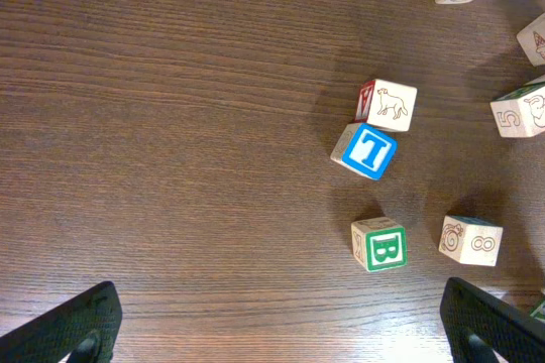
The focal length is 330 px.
**how much left or right till im lined up with the green-lettered block at (379, 251)
Give it in inches.**
right 3

**Question for the scene: gripper goes 9 inches ahead in its facing direction — is the green-lettered block at (379, 251) still beyond it?**
no

